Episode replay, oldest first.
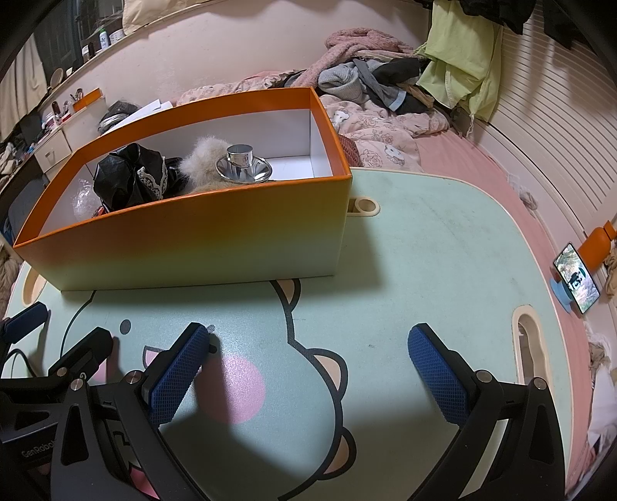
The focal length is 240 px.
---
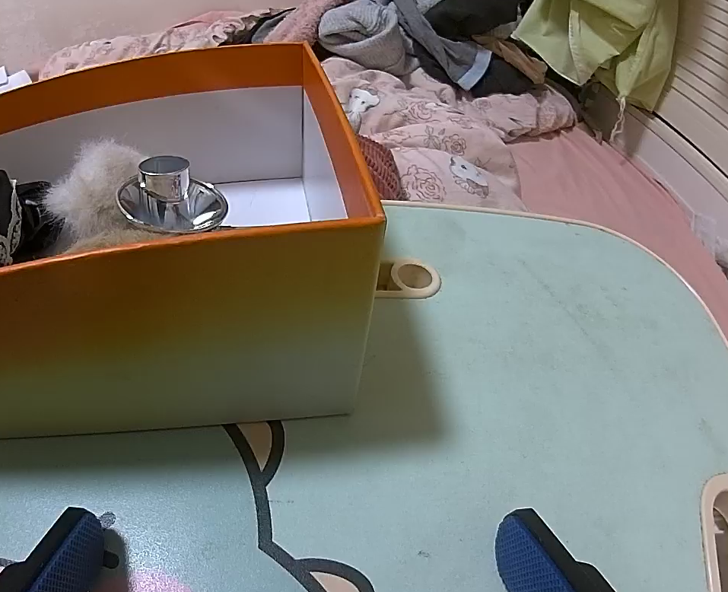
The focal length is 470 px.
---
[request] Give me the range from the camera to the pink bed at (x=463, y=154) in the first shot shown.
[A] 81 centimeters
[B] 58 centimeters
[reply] B
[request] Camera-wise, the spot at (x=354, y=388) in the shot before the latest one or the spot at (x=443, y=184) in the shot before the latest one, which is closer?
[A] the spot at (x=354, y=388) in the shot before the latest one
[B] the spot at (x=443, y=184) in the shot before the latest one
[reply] A
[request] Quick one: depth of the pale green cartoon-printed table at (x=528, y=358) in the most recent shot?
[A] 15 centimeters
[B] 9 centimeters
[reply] A
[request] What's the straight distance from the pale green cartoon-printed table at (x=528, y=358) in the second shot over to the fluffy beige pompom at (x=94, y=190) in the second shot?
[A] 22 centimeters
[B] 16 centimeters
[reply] B
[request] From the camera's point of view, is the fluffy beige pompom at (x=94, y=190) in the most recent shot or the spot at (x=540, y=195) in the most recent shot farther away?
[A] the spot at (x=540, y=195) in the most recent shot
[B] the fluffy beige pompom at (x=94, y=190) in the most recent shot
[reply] A
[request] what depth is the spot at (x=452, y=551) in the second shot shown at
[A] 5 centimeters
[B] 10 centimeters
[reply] B
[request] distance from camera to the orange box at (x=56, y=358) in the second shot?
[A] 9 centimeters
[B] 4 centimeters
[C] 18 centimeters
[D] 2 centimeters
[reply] A
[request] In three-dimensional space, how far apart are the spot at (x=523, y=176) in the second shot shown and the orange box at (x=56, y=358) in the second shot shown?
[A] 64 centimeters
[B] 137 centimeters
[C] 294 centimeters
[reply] A
